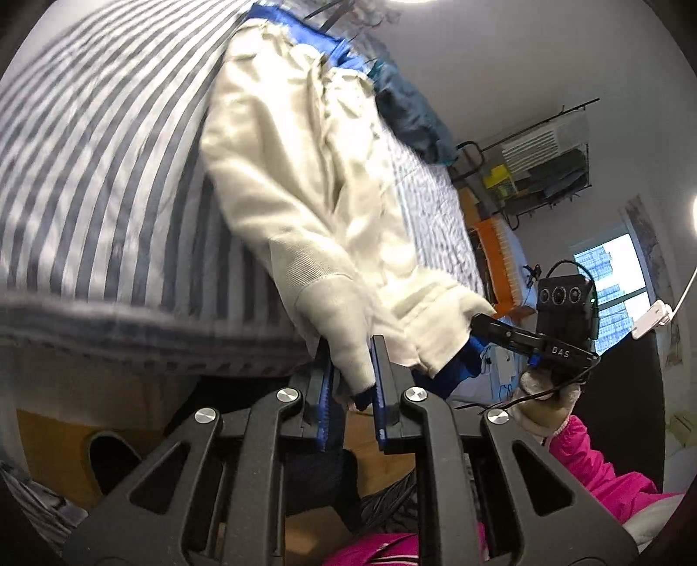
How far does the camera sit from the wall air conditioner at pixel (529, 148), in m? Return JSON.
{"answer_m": 1.794}

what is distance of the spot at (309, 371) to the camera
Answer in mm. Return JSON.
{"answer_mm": 89}

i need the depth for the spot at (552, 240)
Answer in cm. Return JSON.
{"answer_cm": 265.8}

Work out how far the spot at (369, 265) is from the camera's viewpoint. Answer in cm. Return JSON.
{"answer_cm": 28.6}

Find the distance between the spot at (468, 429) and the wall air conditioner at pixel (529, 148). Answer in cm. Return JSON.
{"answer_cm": 263.0}

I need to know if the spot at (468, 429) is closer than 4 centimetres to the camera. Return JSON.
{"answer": false}

